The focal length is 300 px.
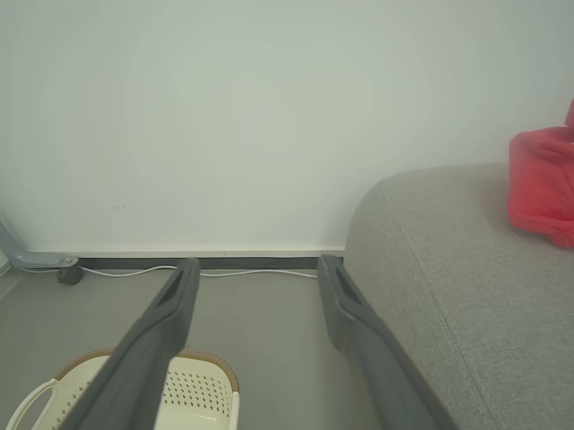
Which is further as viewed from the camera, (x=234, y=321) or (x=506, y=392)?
(x=234, y=321)

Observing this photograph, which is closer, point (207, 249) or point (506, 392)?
point (506, 392)

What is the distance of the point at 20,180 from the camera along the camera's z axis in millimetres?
707

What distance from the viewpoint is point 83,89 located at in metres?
0.60

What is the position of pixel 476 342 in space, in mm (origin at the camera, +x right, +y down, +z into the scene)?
(151, 102, 241)

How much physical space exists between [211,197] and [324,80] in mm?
370

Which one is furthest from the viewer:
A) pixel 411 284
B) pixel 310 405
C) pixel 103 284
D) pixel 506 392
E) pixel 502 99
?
pixel 103 284

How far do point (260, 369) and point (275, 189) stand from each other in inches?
16.24

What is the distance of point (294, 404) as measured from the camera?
531 mm

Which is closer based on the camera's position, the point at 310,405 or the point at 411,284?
the point at 411,284

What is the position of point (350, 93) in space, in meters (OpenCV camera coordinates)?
(0.121, -0.238, 0.613)

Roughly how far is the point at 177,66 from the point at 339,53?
0.31 metres

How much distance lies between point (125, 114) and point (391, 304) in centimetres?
64.3

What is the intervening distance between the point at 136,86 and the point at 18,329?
0.70 metres

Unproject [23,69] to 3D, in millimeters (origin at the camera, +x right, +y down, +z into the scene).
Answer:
(-558, -313, 571)

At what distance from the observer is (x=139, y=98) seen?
2.004 ft

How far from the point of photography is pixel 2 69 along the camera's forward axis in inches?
22.37

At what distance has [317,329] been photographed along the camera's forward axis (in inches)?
26.72

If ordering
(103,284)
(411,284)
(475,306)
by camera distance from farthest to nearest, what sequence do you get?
(103,284) > (411,284) > (475,306)

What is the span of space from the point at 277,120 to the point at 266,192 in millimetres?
175

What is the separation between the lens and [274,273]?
84.5cm

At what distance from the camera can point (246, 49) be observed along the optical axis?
570 mm

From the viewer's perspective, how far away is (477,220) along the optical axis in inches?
13.98
